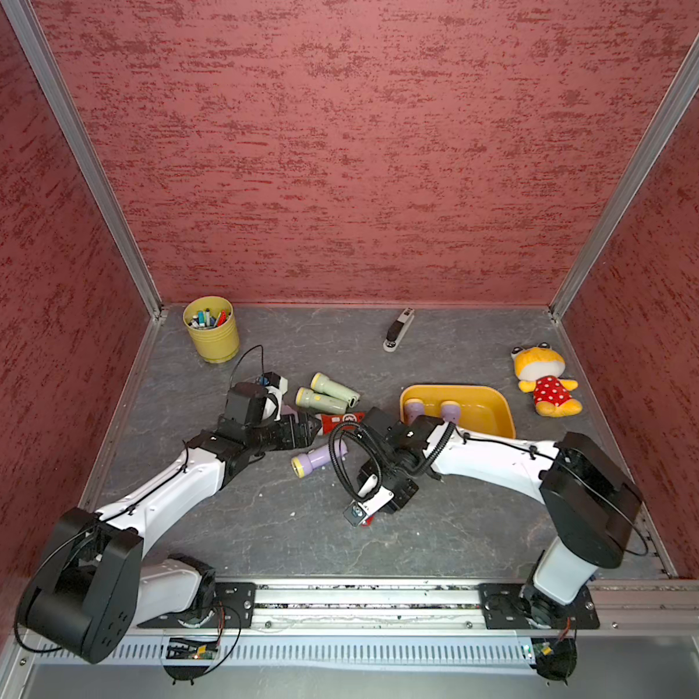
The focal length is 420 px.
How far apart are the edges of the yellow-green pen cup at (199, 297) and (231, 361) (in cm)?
17.7
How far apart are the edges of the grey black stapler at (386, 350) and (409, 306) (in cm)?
14.3
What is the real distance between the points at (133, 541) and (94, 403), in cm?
65.9
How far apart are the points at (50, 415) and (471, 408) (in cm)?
91.1
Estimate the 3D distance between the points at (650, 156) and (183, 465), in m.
1.096
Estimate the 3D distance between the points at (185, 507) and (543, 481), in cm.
43.7
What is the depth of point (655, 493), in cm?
90.0
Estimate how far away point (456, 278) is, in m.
1.187
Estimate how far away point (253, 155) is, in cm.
91.6
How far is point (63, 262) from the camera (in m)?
0.859
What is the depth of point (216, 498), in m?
0.878
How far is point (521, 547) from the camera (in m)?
0.822
